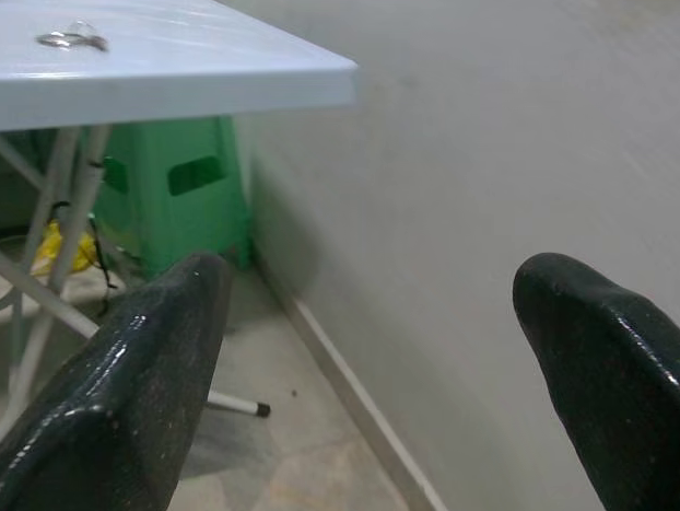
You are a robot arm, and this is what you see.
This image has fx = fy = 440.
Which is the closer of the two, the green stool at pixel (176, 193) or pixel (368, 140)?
pixel (368, 140)
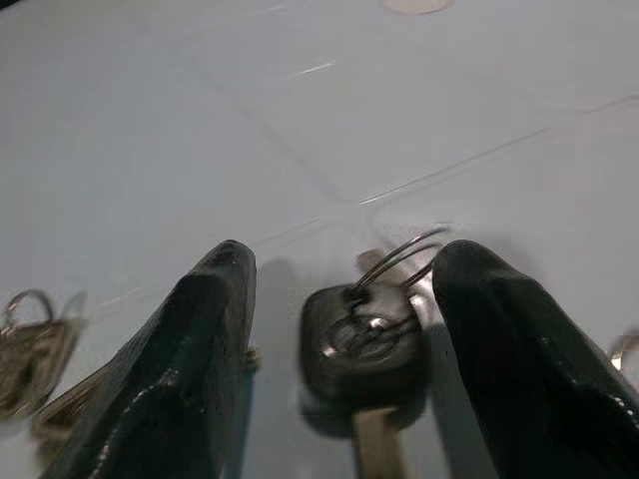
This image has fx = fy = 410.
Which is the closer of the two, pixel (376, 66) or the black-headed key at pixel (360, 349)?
black-headed key at pixel (360, 349)
